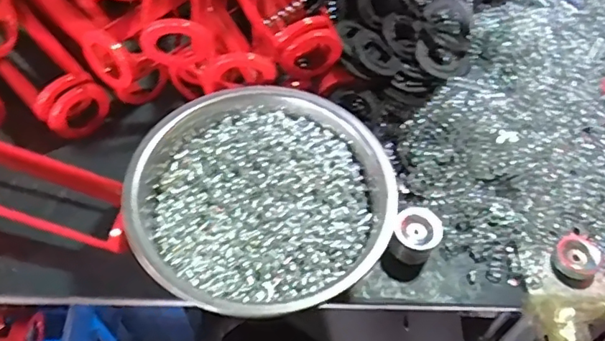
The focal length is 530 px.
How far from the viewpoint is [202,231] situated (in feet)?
1.301

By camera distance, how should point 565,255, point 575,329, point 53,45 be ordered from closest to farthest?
point 575,329 → point 565,255 → point 53,45

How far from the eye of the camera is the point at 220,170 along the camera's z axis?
0.420 metres

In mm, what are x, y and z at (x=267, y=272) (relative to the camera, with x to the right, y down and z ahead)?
(-24, 71, 371)

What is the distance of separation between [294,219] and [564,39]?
1.099ft

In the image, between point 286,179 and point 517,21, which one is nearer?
point 286,179

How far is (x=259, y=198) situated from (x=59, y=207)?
0.171 meters

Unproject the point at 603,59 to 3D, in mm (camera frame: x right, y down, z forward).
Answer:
(303, -112, 538)

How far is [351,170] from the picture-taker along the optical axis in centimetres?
41.4

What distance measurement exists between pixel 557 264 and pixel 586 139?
13.3 centimetres

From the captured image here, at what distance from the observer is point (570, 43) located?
524 millimetres

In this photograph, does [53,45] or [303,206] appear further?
[53,45]

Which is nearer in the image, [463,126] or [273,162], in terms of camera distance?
[273,162]

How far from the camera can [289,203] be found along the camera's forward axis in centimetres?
40.9

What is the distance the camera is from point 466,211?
453 millimetres

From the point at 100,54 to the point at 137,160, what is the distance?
0.405 feet

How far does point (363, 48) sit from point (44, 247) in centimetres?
30.9

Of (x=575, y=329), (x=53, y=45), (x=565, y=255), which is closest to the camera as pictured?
(x=575, y=329)

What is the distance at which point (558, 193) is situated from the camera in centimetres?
45.6

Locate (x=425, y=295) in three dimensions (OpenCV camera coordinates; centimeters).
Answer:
(9.7, 9.8, 41.9)

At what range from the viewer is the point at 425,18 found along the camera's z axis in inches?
20.56

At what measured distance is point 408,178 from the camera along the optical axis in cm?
46.8

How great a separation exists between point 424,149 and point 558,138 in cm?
11.8
